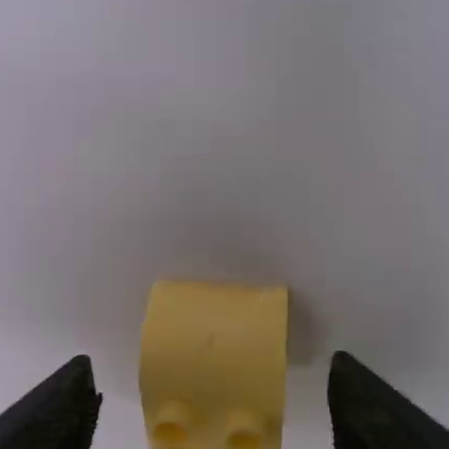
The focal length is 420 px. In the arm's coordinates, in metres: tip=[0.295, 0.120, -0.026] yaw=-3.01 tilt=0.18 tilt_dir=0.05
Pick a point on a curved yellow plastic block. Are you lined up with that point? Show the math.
Curved yellow plastic block: pixel (212, 376)
Going straight down, the gripper lands at: (212, 377)
Error right in the picture ≈ 0.002 m
Error up in the picture ≈ 0.012 m
Picture right, in the arm's axes = (cos(yaw), sin(yaw)) = (cos(-3.01), sin(-3.01)) = (-0.991, -0.131)
Picture up, in the arm's axes = (-sin(yaw), cos(yaw)) = (0.131, -0.991)
Move = error right × picture right + error up × picture up = 0.002 × (-0.991, -0.131) + 0.012 × (0.131, -0.991) = (0.000, -0.012) m
New position = tip + move = (0.295, 0.120) + (0.000, -0.012) = (0.295, 0.108) m
Length of the move = √(0.000² + (-0.012)²) = 0.012 m
Lined up (within 0.02 m)? 0.012 < 0.02, so yes
